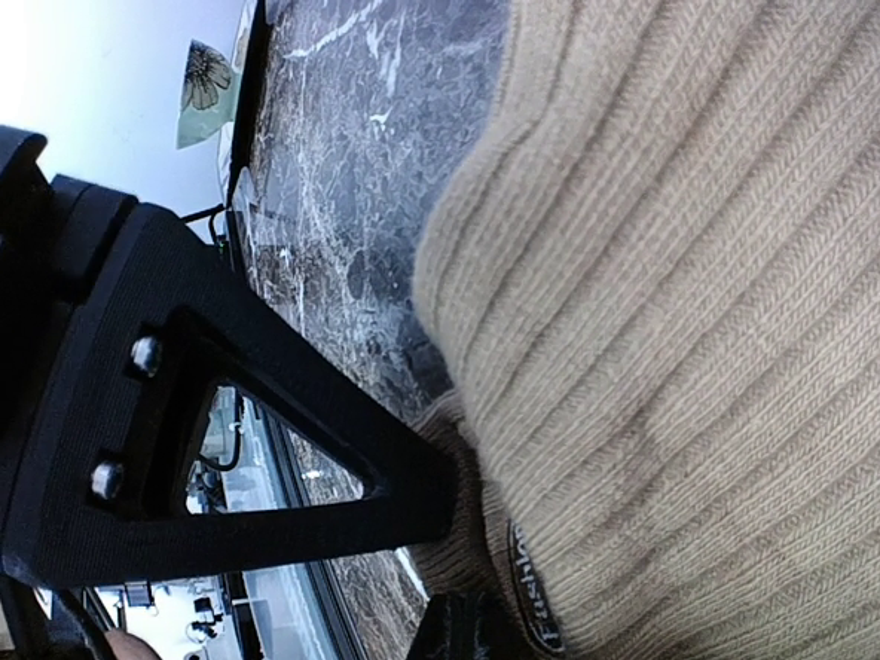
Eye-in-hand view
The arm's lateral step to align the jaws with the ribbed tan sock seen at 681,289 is 2.3 centimetres to the right.
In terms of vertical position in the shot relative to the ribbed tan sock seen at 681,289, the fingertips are further down.
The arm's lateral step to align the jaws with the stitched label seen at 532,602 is 1.2 centimetres to the right.
